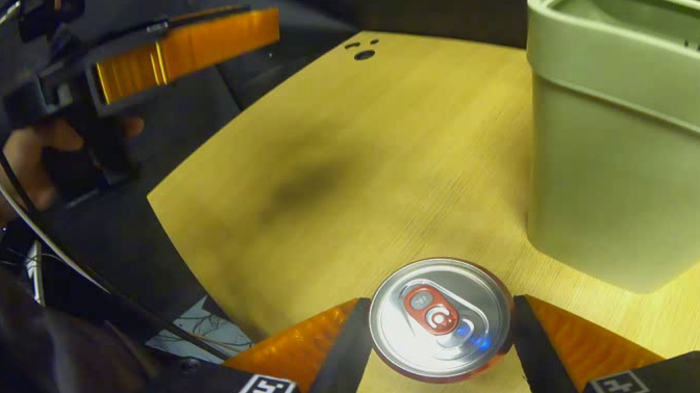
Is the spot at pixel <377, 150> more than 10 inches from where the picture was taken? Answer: yes
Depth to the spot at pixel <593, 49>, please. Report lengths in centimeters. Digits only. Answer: 11.2
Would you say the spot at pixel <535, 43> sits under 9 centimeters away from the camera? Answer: no
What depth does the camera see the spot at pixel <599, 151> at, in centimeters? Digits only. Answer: 15.7
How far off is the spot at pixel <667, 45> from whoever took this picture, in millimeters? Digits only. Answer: 78
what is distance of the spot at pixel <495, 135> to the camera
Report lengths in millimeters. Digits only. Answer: 444
